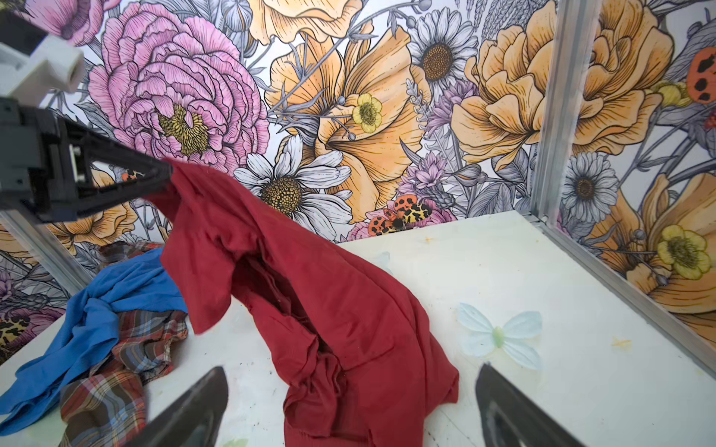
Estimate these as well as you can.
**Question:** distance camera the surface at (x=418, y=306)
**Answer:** That's 33.3cm.

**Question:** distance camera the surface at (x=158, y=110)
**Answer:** That's 50.3cm.

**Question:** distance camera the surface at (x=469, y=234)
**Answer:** That's 51.5cm.

